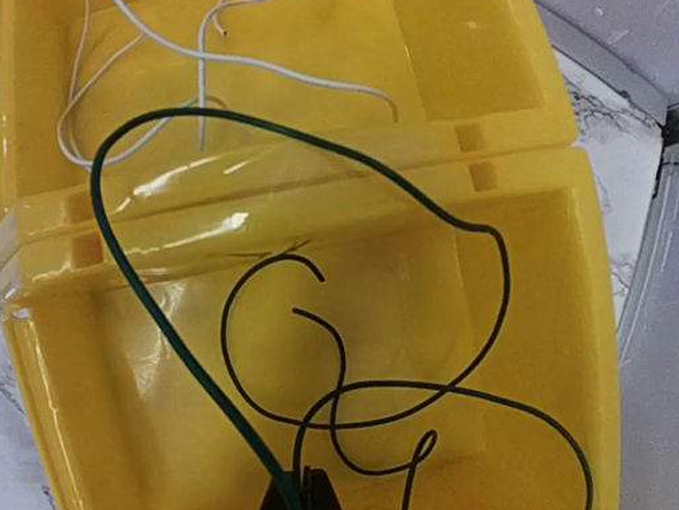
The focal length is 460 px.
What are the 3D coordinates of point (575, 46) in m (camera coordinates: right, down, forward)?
(0.136, -0.117, 0.222)

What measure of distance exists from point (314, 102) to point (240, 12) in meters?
0.051

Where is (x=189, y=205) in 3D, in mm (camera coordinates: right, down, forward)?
(-31, -10, 92)

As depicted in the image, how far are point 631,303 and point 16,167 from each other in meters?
0.321

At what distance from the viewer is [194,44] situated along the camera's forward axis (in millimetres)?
167

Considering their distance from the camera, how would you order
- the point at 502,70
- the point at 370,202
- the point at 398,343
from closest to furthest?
the point at 370,202, the point at 502,70, the point at 398,343

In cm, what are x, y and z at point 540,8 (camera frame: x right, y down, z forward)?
(11.5, -13.6, 21.7)

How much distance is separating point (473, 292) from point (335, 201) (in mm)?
98

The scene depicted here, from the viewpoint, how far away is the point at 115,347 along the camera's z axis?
158mm

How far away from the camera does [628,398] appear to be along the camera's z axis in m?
0.239

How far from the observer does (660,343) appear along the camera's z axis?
0.230m

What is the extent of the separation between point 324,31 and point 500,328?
0.440ft

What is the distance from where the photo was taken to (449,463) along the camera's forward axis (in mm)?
177

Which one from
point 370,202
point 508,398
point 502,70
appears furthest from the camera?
point 508,398

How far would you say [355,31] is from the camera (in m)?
0.178

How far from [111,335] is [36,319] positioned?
0.044 metres

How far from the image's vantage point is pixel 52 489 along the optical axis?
122mm

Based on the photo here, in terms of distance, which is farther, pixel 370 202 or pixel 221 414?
pixel 221 414

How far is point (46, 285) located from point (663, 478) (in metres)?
0.282

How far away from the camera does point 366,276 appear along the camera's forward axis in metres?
0.175

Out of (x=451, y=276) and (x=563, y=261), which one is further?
(x=451, y=276)

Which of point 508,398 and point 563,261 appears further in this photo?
point 508,398

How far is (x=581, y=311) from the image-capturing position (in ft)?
0.361
